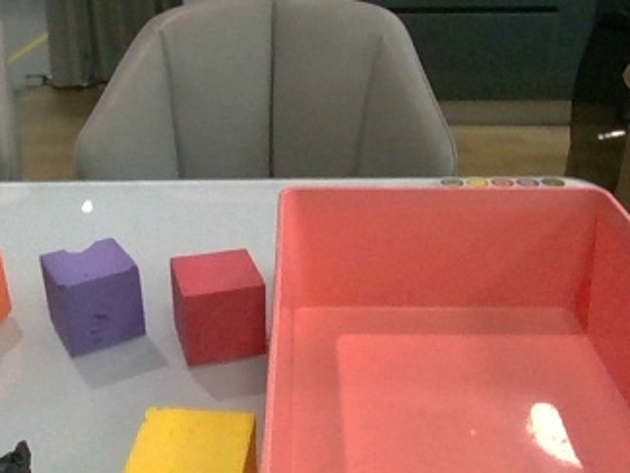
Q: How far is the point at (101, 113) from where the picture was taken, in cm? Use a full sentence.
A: The point at (101, 113) lies at roughly 95.3 centimeters from the camera.
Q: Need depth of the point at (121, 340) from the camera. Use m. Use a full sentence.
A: The distance between the lens and the point at (121, 340) is 0.579 meters.
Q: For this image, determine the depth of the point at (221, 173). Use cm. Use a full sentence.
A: The camera is separated from the point at (221, 173) by 109.2 centimeters.
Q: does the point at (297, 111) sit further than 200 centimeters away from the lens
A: No.
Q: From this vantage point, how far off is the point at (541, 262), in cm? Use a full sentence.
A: The point at (541, 262) is at a depth of 61.9 centimeters.
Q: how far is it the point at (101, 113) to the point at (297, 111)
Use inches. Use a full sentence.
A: Between the point at (101, 113) and the point at (297, 111), the distance is 10.7 inches.
